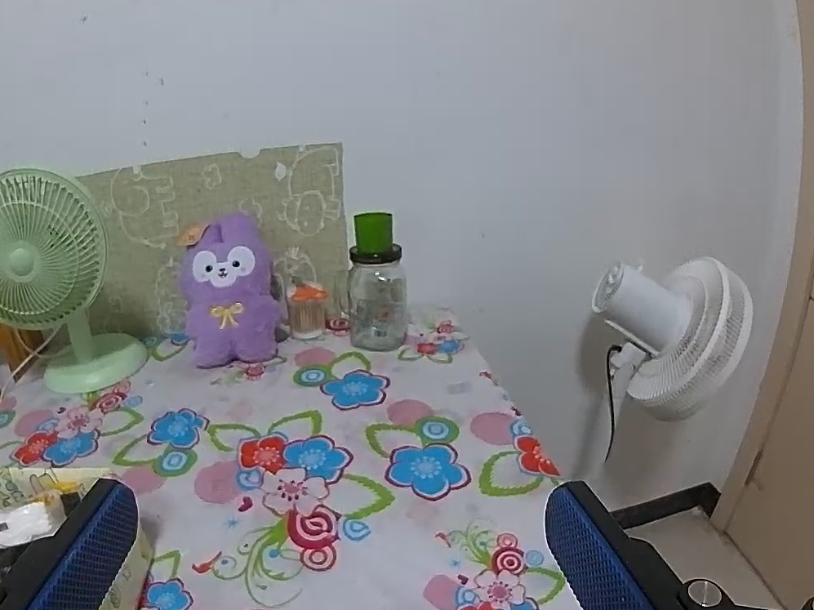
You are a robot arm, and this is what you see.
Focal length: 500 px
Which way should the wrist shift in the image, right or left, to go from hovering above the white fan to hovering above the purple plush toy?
Left.
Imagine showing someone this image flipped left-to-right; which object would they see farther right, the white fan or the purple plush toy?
The purple plush toy.
